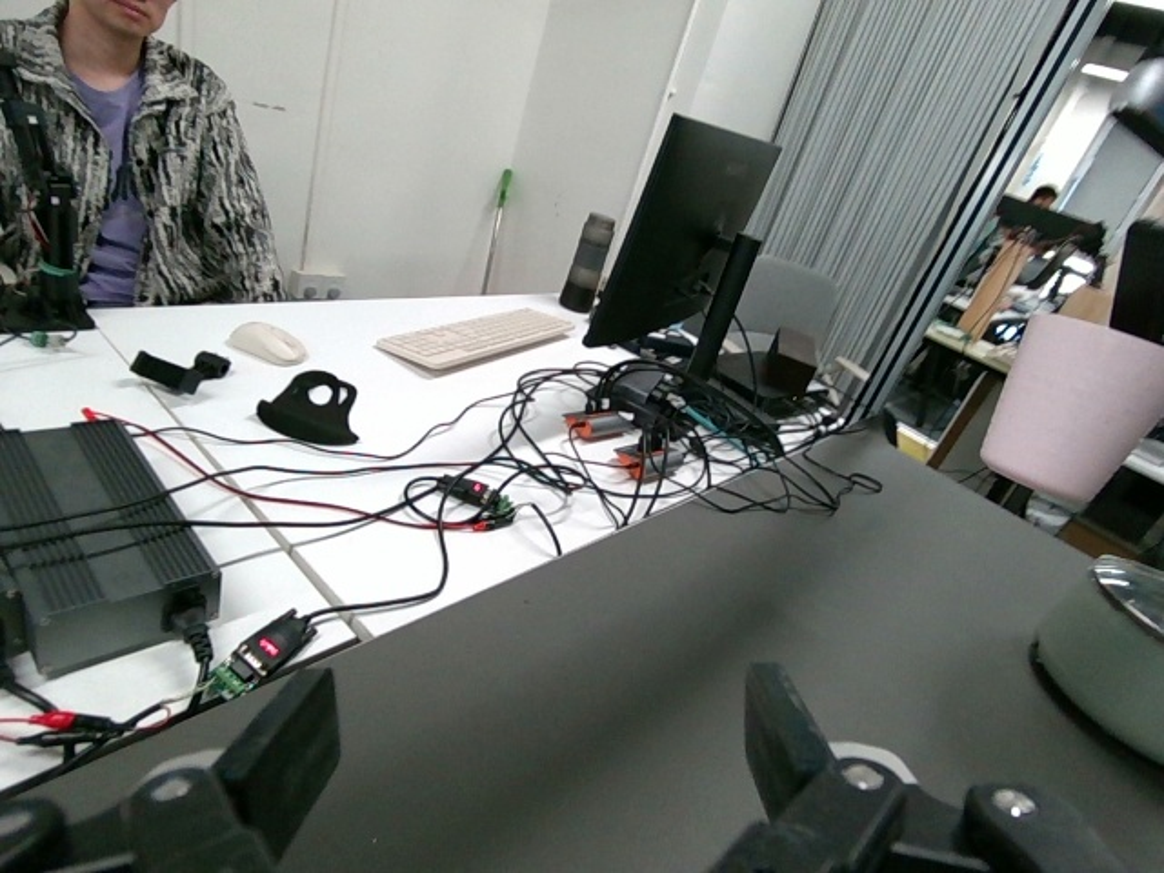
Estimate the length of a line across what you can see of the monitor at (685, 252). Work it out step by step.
Actual span ≈ 30.0 cm
Edge pixels: (657, 327), (732, 132)
Span in the image = √((732 − 657)² + (327 − 132)²) = 209 px
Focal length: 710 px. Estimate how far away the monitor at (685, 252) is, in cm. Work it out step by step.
Distance = focal length × actual span ÷ span in the image = 710 × 30.0 ÷ 209 = 101.9 cm
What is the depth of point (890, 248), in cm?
233.4
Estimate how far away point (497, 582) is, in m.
0.72
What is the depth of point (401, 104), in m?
2.23
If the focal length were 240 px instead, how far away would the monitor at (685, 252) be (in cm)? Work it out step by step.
Distance = focal length × actual span ÷ span in the image = 240 × 30.0 ÷ 209 = 34.4 cm
